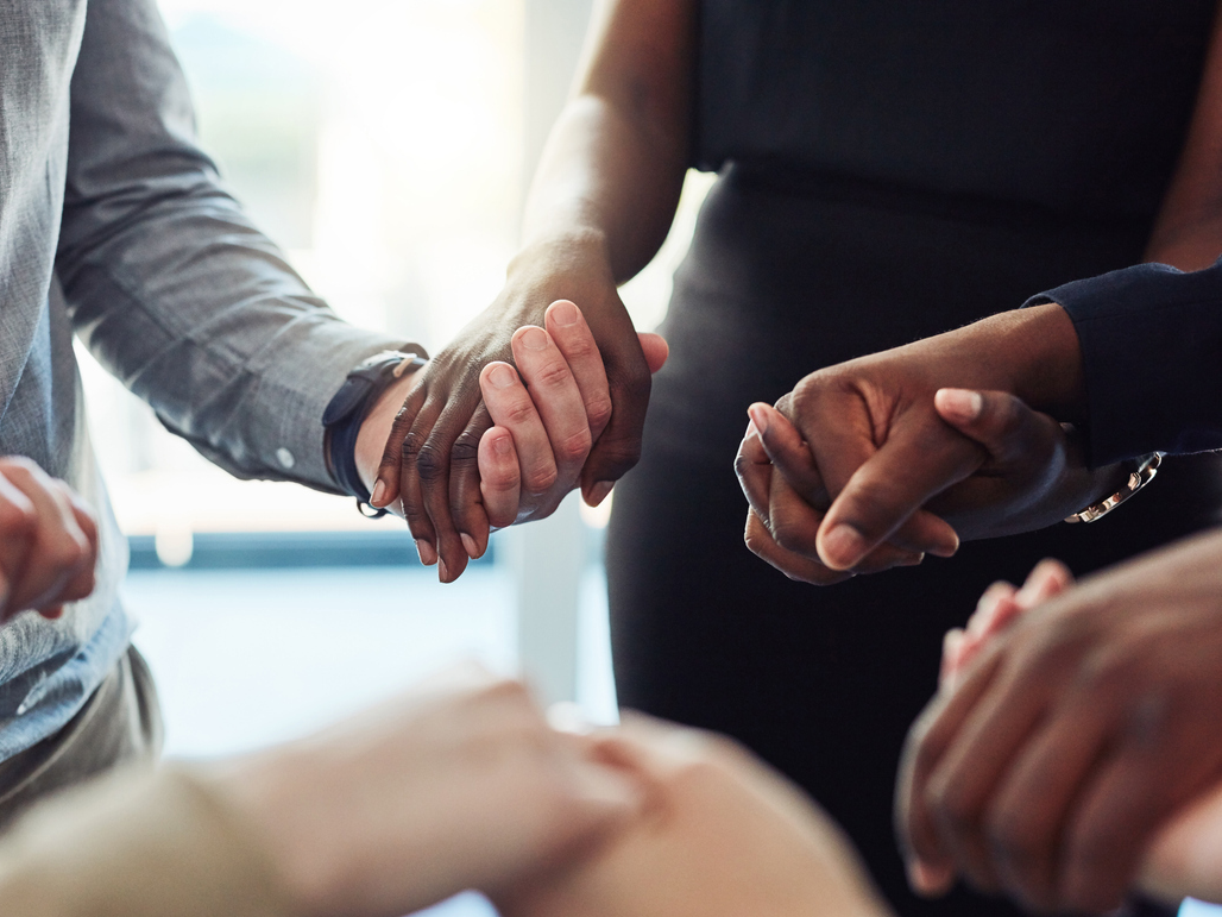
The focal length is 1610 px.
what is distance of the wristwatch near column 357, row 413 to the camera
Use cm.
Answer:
74.3 centimetres
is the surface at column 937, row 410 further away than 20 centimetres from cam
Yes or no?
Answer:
yes
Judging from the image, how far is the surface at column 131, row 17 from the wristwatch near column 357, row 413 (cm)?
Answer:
21.1 centimetres
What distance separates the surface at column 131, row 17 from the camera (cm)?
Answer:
74.6 centimetres
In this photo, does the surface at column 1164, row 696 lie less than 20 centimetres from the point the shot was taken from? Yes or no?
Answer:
no
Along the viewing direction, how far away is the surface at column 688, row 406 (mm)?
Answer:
790 millimetres
